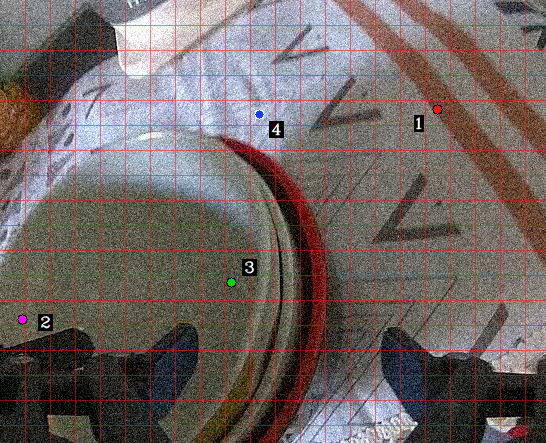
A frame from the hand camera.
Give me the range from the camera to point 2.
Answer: I'd estimate 17.5 cm.
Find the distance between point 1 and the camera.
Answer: The depth is 23.1 cm.
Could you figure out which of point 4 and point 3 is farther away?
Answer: Point 4 is further.
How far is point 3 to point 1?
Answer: Looks like 14.6 cm.
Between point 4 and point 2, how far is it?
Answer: My estimate is 19.5 cm.
